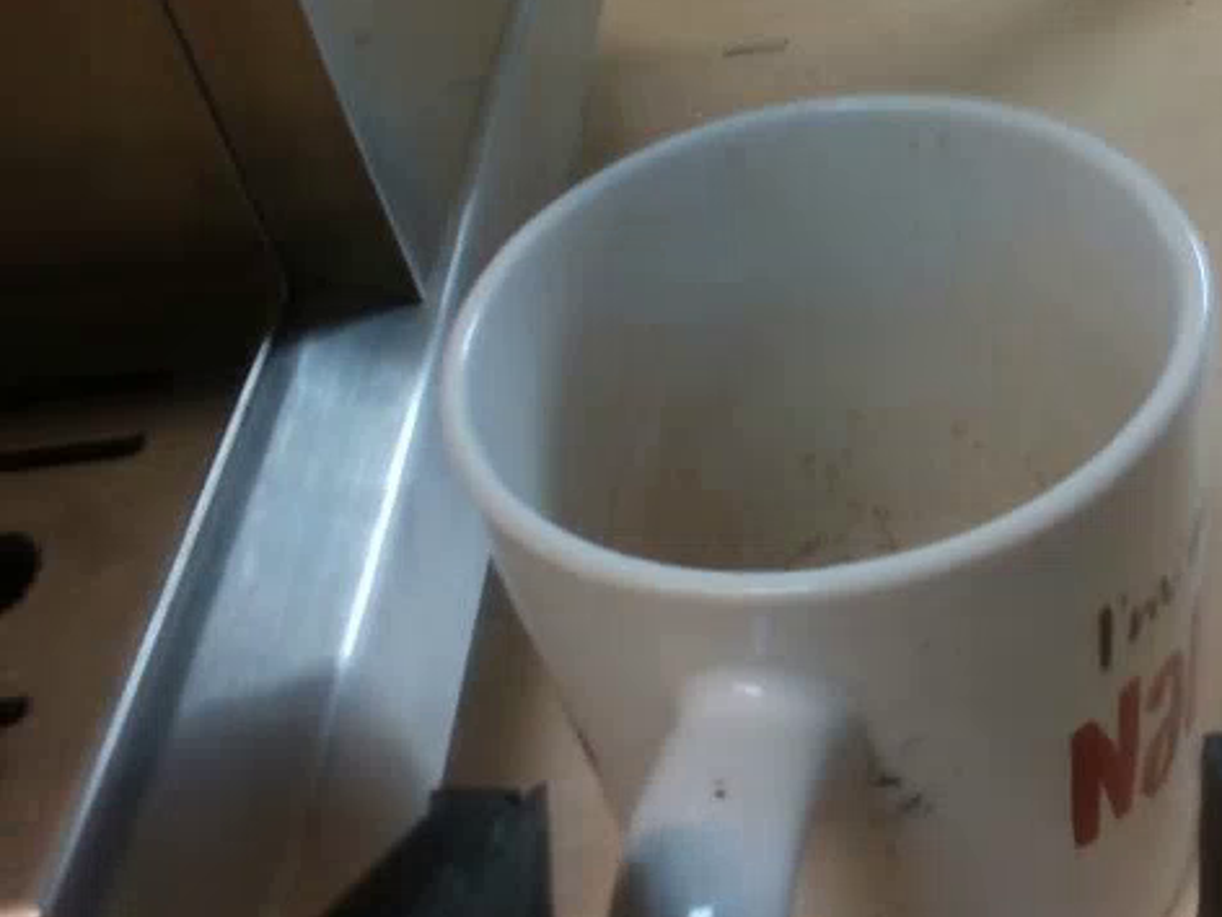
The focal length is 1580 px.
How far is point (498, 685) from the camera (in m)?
0.259
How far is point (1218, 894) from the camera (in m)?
0.118
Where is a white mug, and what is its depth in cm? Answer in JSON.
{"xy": [822, 400], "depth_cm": 21.9}
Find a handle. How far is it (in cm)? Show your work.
Position in the image: (754, 749)
Edges: (619, 870), (787, 912)
Size in pixels = √((787 - 619)² + (912 - 870)²) = 173 px
Actual size ≈ 1.5 cm
Depth = focal length × actual size / size in pixels = 1580 × 1.5 / 173 = 13.7 cm
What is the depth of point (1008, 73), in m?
0.372
